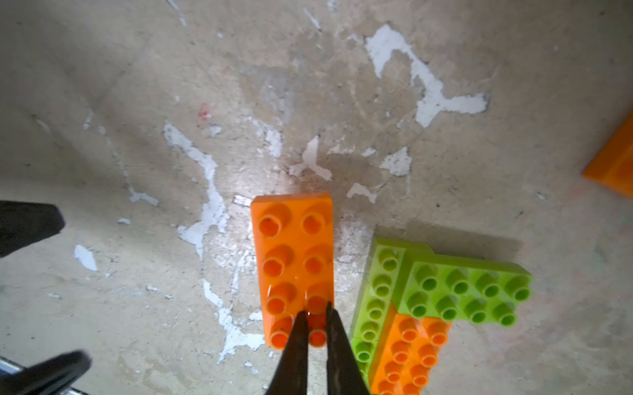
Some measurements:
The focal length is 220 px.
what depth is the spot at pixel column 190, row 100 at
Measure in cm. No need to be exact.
Approximately 11 cm.
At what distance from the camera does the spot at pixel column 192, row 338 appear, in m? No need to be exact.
I'd estimate 0.16 m.
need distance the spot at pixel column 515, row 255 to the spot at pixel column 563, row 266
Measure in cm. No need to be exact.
approx 3 cm
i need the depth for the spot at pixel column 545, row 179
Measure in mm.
Approximately 114 mm.
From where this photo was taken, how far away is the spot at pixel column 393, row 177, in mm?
Close to 116 mm.
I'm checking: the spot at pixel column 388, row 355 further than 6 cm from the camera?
yes
